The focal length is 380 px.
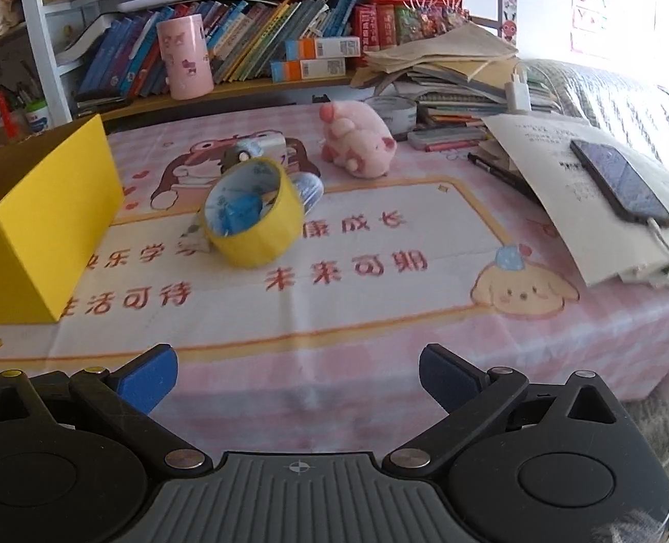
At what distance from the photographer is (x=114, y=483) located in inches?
1.76

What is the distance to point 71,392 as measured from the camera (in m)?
0.071

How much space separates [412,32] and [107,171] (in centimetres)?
60.8

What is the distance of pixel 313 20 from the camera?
0.647 meters

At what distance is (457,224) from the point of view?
1.174 ft

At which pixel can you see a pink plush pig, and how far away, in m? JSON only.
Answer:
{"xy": [357, 141], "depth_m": 0.396}

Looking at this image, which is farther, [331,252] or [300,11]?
[300,11]

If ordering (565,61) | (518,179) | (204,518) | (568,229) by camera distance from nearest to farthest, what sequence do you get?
1. (204,518)
2. (568,229)
3. (518,179)
4. (565,61)

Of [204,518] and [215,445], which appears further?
[215,445]

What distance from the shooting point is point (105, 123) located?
26.41 inches

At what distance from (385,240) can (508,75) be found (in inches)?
15.54

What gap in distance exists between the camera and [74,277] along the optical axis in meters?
0.297

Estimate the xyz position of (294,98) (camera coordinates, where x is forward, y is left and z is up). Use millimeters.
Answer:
(726, 76, 353)

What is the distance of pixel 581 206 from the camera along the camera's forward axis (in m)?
0.309

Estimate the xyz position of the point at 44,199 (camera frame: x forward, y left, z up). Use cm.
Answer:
(25.3, 24.3, 6.0)

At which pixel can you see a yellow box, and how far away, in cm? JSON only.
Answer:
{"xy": [11, 228], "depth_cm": 20.8}

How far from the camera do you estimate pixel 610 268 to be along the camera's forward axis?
0.260 meters

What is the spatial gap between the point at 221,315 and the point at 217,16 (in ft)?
2.107

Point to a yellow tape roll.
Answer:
(255,216)

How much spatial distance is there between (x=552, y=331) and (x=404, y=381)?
124 mm
